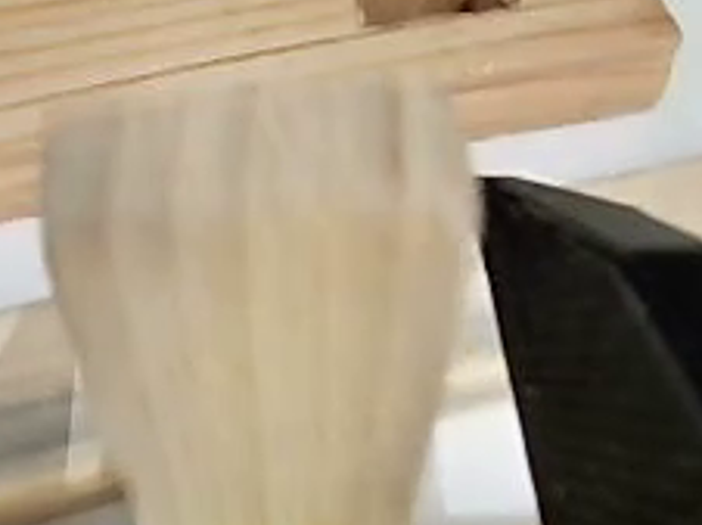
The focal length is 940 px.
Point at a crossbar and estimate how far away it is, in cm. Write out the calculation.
Position in the image: (262, 343)
Edges: (85, 398), (442, 391)
Apparent size = √((442 - 85)² + (398 - 391)²) = 357 px
Real size ≈ 3.4 cm
Distance = focal length × real size / apparent size = 940 × 3.4 / 357 = 9.0 cm
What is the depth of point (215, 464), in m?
0.096
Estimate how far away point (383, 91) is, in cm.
8.5
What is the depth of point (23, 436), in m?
0.162
